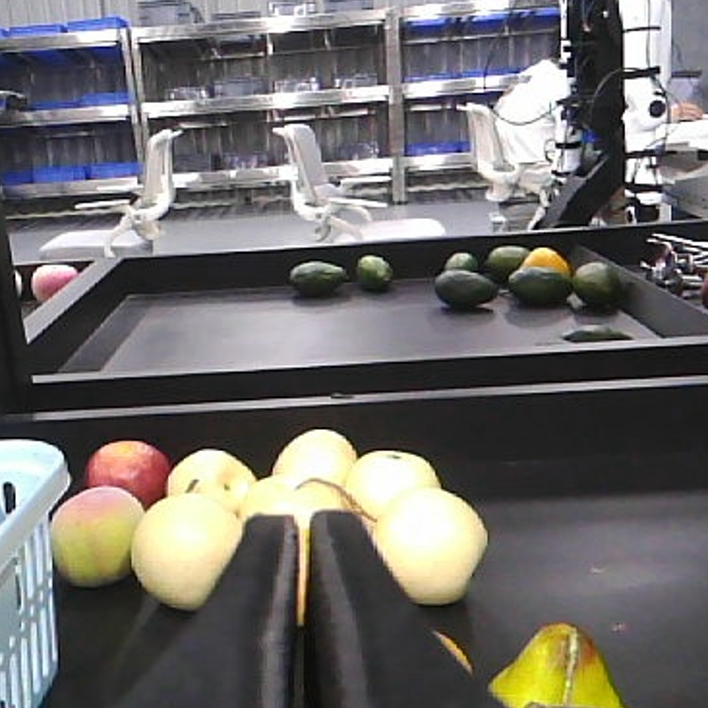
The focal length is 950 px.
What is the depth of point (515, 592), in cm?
68.0
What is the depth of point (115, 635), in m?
0.669
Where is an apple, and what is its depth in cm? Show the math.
Pixel: (95, 521)
Edge pixels: (80, 584), (105, 487)
Size in pixels = √((105 - 80)² + (584 - 487)²) = 100 px
True size ≈ 7.5 cm
Depth = focal length × true size / size in pixels = 950 × 7.5 / 100 = 71.2 cm
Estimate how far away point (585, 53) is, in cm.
248.3
